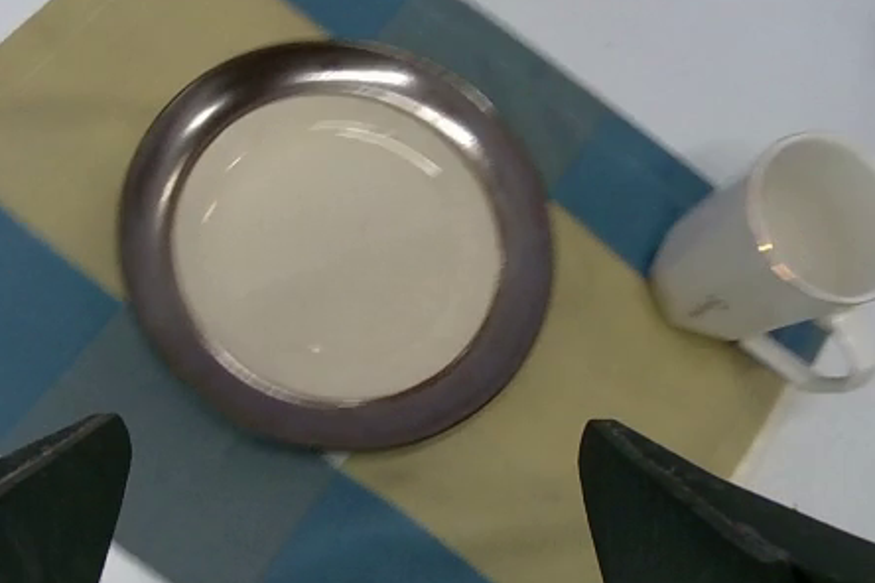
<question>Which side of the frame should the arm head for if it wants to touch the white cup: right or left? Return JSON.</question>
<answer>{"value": "right"}</answer>
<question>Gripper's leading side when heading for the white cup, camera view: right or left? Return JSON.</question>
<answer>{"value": "right"}</answer>
